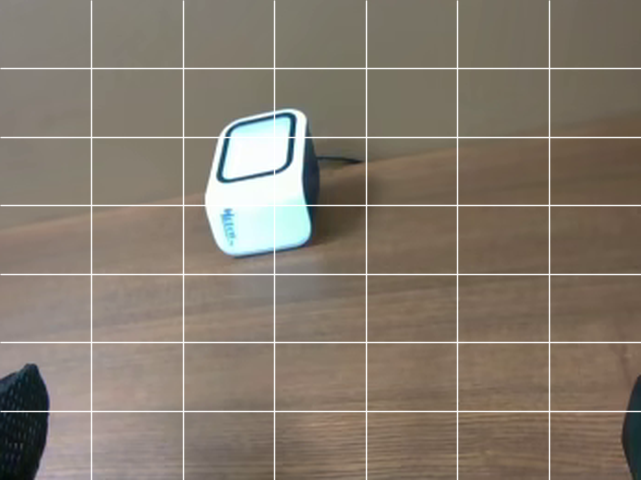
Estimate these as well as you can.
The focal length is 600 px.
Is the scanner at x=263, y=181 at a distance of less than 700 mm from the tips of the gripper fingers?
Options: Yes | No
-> Yes
